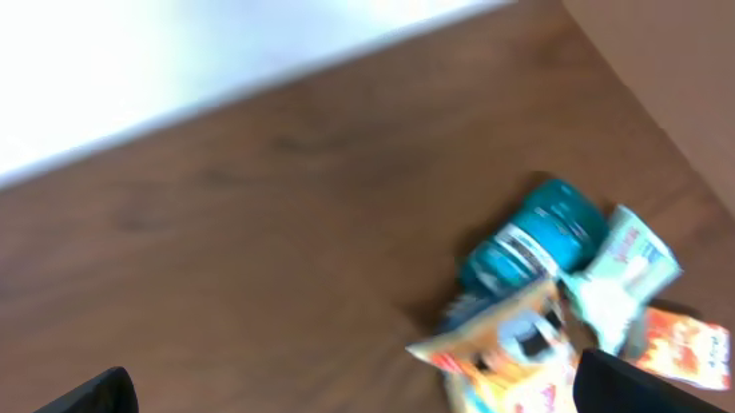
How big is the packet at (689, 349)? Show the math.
Real size ≈ 7.3 cm
Endpoints: (646, 337), (727, 361)
Size in pixels = √((727 - 646)² + (361 - 337)²) = 84 px
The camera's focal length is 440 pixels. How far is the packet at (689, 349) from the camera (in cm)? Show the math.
Depth = focal length · real size / size in pixels = 440 · 7.3 / 84 = 38.2 cm
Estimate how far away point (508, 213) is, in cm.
44.1
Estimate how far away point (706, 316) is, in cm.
41.0
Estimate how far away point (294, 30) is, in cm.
39.3
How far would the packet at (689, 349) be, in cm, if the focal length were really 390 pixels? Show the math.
Depth = focal length · real size / size in pixels = 390 · 7.3 / 84 = 33.9 cm
